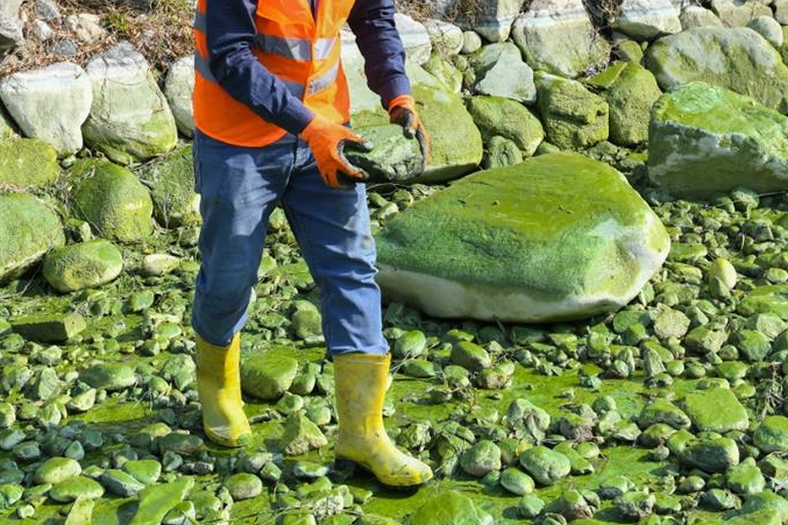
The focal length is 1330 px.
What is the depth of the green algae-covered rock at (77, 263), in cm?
543.0
